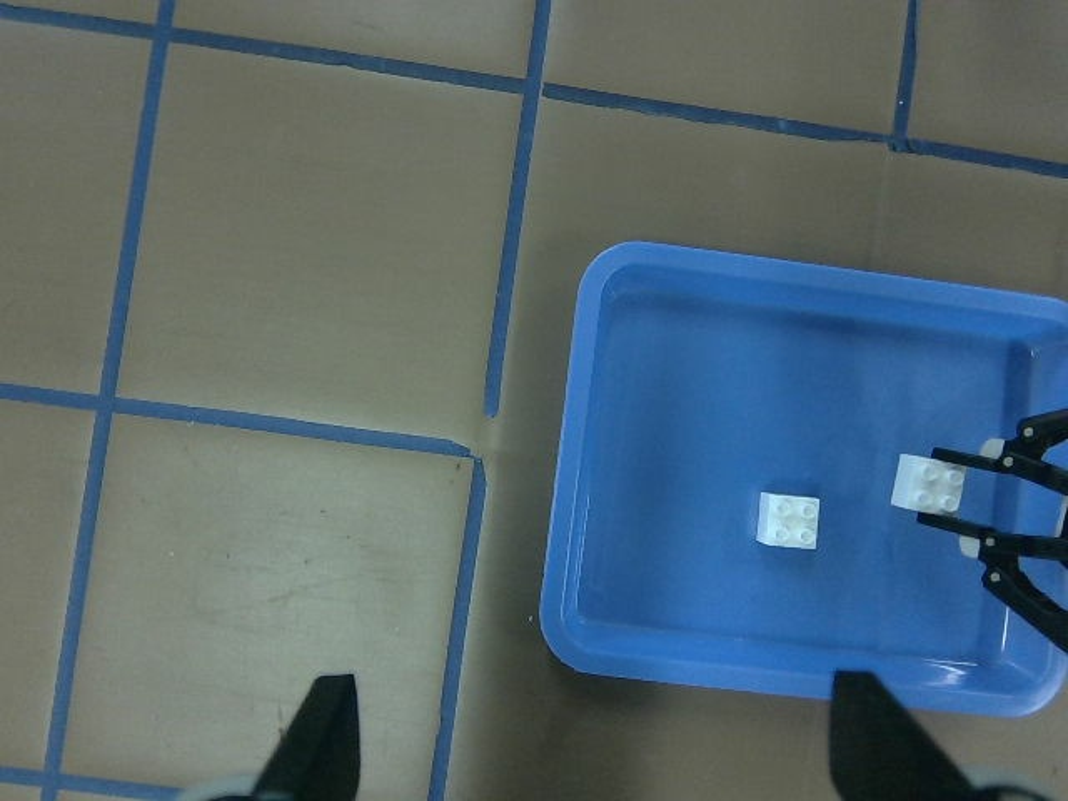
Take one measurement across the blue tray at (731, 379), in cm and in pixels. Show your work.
Actual size: about 24.2 cm
Edge pixels: (796, 695), (845, 270)
Size in the image = sqrt((845 - 796)^2 + (695 - 270)^2) = 428 px
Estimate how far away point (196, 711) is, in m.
0.475
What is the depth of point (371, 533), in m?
0.478
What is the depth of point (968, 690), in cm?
44.4
